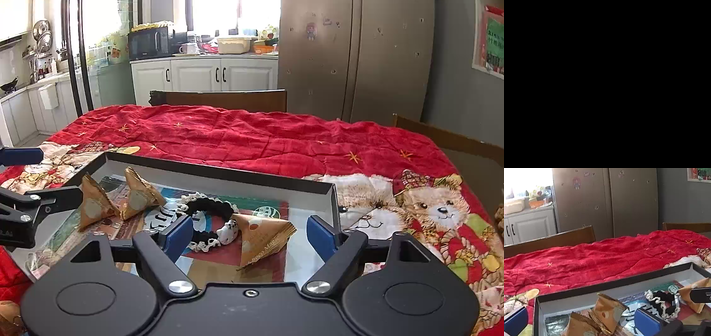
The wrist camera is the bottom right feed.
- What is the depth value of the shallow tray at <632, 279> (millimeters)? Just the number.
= 304
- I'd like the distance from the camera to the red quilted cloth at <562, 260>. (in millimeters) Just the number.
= 454
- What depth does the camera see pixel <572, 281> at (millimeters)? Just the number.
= 367
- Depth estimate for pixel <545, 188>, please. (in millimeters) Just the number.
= 1680
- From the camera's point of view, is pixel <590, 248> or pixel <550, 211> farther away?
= pixel <550, 211>
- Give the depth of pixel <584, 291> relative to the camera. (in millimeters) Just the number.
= 278
